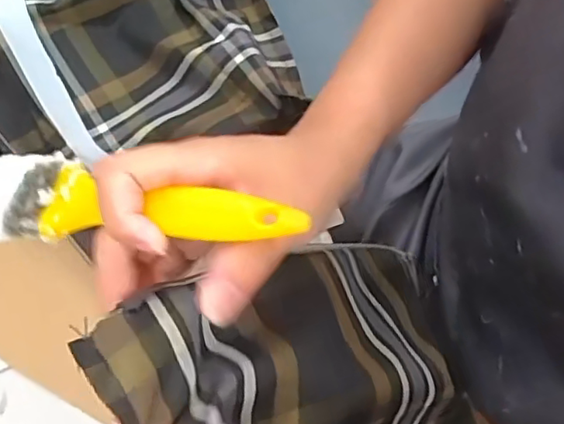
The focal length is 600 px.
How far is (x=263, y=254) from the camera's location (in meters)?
0.234

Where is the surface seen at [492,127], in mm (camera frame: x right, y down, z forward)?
(111, -45, 319)

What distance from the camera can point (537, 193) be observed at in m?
0.285

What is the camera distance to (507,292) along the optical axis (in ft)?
1.090

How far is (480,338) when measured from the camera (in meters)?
0.393

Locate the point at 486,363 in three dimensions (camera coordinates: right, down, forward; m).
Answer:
(0.128, 0.094, 0.382)

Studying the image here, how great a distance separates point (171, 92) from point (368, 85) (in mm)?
179

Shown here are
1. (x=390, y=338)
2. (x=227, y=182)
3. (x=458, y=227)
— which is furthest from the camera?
(x=458, y=227)

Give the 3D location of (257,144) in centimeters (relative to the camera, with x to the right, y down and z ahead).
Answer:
(-1.1, -3.0, 26.7)

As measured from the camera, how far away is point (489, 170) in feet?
1.058

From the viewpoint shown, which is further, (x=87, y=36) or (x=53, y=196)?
(x=87, y=36)

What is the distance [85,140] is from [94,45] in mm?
81

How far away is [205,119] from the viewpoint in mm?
421

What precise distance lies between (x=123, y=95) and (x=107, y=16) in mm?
66

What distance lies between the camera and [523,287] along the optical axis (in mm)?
311

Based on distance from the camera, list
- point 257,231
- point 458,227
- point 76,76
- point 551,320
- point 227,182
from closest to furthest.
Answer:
point 257,231 → point 227,182 → point 551,320 → point 458,227 → point 76,76

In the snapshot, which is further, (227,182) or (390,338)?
(390,338)

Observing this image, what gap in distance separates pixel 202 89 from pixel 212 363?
239 millimetres

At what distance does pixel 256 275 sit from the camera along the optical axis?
9.13 inches

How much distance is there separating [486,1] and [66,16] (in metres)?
0.295

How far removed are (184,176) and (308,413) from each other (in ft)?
0.387

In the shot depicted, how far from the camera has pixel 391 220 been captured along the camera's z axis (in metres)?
0.551
